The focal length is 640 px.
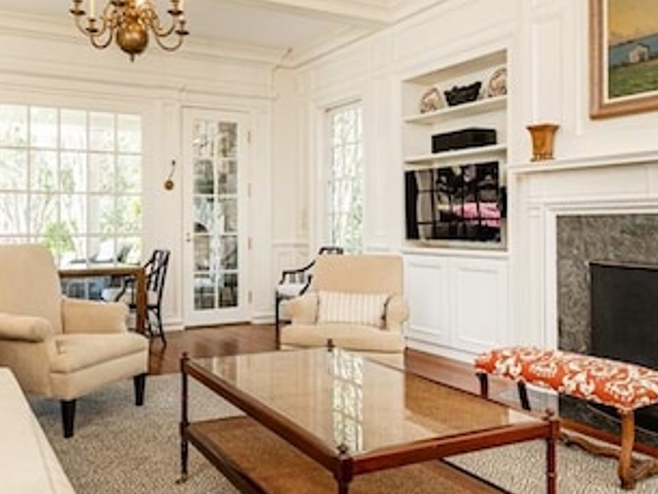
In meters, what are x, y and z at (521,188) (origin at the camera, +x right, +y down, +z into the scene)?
(1.23, -0.40, 4.35)

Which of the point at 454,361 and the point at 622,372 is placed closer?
the point at 622,372

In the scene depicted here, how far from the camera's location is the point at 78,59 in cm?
561

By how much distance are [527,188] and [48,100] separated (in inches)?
163

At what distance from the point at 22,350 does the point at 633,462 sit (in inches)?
113

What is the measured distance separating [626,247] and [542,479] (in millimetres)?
1488

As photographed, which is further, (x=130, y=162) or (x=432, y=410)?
(x=130, y=162)

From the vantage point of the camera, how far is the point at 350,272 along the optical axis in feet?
14.5

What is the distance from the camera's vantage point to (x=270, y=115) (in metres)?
6.73

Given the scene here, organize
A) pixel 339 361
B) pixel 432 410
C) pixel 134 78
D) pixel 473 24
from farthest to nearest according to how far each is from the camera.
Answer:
pixel 134 78 → pixel 473 24 → pixel 339 361 → pixel 432 410

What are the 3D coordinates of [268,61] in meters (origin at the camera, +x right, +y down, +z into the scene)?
(-0.65, -1.96, 6.57)

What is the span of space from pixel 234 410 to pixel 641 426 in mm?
2112

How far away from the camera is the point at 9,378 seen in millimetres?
2518

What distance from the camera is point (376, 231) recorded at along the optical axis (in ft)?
18.6

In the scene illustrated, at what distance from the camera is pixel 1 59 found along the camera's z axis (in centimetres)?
524

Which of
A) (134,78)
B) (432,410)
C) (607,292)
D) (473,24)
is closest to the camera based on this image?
(432,410)

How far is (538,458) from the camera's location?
120 inches

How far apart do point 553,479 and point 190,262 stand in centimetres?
481

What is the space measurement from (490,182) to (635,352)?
1.63 m

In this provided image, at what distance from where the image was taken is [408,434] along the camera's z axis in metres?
1.91

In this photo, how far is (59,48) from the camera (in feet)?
18.1

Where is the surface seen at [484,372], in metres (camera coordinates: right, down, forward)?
(0.73, 0.59, 3.22)

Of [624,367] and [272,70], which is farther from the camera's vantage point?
[272,70]
